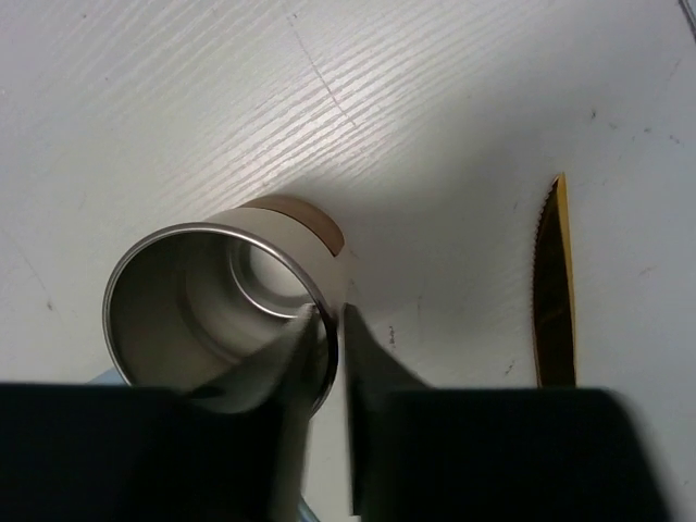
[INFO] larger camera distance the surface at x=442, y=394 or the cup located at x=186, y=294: the cup located at x=186, y=294
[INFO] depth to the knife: 19.8cm
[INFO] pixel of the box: can't see any box
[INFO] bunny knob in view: no
